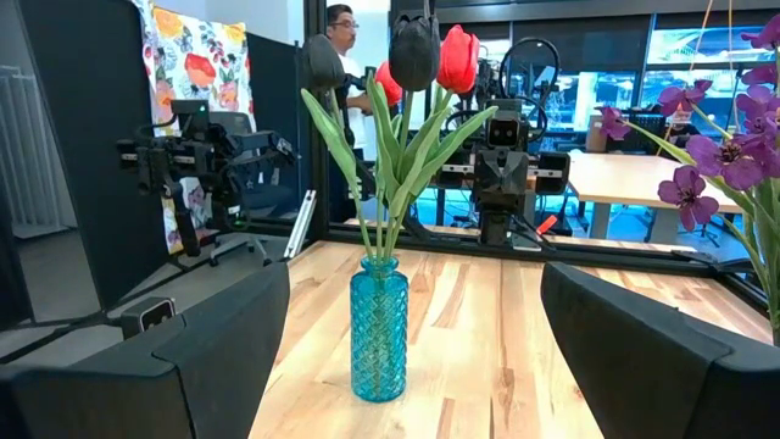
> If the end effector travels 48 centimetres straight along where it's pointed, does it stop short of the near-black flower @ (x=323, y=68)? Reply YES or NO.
NO
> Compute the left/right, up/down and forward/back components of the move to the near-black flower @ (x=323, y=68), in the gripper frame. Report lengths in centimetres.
left by 6.5; up by 5.5; forward by 25.9
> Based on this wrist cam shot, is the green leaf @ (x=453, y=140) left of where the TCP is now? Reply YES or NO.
NO
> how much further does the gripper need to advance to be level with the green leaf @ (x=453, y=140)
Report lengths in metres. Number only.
0.231
